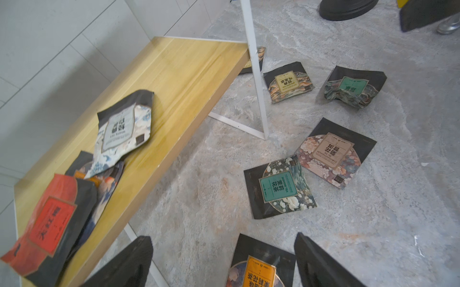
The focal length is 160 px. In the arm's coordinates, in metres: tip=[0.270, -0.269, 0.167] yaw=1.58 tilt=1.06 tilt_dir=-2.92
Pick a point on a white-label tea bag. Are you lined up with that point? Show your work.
White-label tea bag: at (125, 121)
Going straight down, the gripper lands at: (264, 249)
Error right in the image ≈ -0.102 m
Error up in the image ≈ 0.104 m
Image right, in the arm's axes = (cos(yaw), sin(yaw)) = (cos(1.58), sin(1.58)) = (-0.009, 1.000)
Image up, in the arm's axes = (-sin(yaw), cos(yaw)) = (-1.000, -0.009)
Move = error right · image right + error up · image up = -0.102 · (-0.009, 1.000) + 0.104 · (-1.000, -0.009) = (-0.103, -0.103) m
Goal = tip + move = (0.270, -0.269) + (-0.103, -0.103) = (0.167, -0.372) m
Distance to move = √((-0.103)² + (-0.103)²) = 0.146 m
Lined up (within 0.02 m)? 0.146 ≥ 0.02, so no
